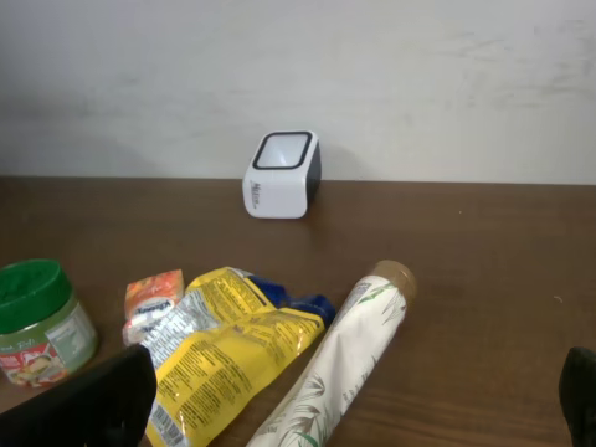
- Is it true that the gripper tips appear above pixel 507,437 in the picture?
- Yes.
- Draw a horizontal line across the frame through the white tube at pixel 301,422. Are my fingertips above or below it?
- In the frame, the fingertips are above the white tube at pixel 301,422.
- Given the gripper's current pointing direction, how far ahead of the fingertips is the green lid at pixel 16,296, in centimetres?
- Roughly 17.7 cm.
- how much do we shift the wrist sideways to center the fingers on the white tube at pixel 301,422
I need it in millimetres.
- Looks like 28 mm left.
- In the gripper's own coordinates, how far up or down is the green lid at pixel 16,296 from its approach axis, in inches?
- Go 4.1 in down.
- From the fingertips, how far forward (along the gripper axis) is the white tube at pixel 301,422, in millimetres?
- 82 mm more.
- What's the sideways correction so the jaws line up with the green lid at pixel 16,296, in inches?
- Roughly 10.0 in left.
